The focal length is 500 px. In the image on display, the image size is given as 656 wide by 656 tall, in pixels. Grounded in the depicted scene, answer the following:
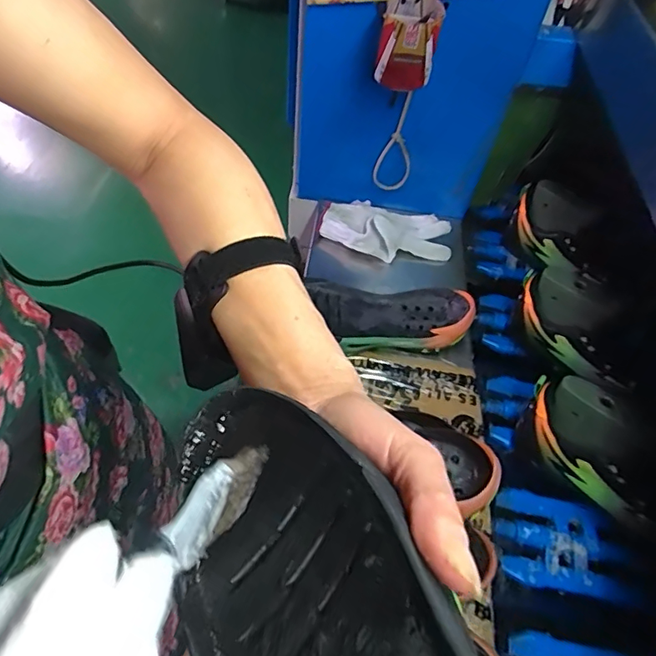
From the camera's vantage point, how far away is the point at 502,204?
35.41 inches

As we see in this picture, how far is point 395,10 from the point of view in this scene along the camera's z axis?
554 millimetres

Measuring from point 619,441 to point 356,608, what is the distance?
1.492ft

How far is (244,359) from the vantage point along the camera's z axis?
282 mm

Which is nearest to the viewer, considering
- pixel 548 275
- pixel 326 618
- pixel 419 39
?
pixel 326 618

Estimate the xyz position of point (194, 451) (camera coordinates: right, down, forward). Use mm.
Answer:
(-66, 59, 250)

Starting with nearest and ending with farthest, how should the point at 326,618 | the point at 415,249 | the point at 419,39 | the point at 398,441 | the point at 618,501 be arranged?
the point at 326,618 → the point at 398,441 → the point at 419,39 → the point at 618,501 → the point at 415,249

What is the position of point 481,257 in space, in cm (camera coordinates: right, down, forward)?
(24.7, -12.1, 84.4)

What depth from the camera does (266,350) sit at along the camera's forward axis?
0.27 metres

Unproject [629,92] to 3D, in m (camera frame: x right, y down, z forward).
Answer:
(0.323, -0.257, 0.549)

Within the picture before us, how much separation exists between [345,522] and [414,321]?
50.7 cm

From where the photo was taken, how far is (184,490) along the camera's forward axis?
24.4 cm

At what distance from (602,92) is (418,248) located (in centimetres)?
29.8

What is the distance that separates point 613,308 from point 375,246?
30.9 centimetres

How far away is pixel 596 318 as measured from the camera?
0.64 m

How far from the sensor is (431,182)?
0.87 m

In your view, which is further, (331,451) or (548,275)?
(548,275)

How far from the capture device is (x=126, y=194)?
2041mm

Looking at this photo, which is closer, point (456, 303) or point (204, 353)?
point (204, 353)

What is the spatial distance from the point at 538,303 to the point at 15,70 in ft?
2.06

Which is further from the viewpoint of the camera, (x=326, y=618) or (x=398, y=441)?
(x=398, y=441)

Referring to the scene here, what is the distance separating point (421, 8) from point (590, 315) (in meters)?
0.42

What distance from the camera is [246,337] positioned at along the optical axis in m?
0.28
